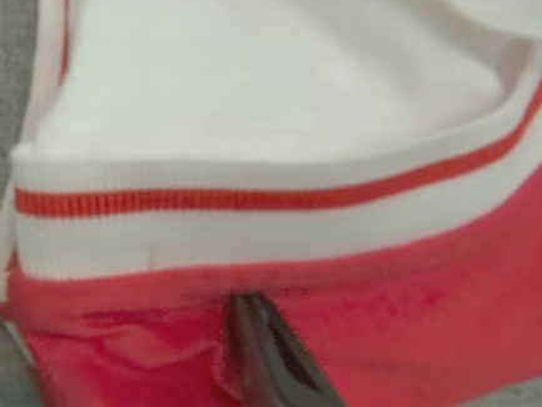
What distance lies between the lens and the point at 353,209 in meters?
0.12

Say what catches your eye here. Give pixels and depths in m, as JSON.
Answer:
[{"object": "garment", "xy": [414, 258], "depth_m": 0.121}]

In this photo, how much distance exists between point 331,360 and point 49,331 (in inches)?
1.99

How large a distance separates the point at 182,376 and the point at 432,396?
0.167ft

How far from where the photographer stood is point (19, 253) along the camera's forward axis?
8.6 cm

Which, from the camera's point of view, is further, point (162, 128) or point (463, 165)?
point (463, 165)

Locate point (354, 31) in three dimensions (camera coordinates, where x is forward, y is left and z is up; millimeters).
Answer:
(127, -14, 31)

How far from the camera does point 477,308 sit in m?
0.13

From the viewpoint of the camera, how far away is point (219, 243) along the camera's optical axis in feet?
0.34

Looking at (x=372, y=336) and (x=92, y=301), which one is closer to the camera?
(x=92, y=301)

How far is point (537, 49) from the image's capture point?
0.467ft

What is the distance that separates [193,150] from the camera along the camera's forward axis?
0.332 feet

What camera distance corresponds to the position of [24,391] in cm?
8.8

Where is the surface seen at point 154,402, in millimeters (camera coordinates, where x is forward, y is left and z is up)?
(95, 18, -32)

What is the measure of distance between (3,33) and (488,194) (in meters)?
0.09

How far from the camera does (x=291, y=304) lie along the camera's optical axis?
0.11m

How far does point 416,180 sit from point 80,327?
6.5 centimetres
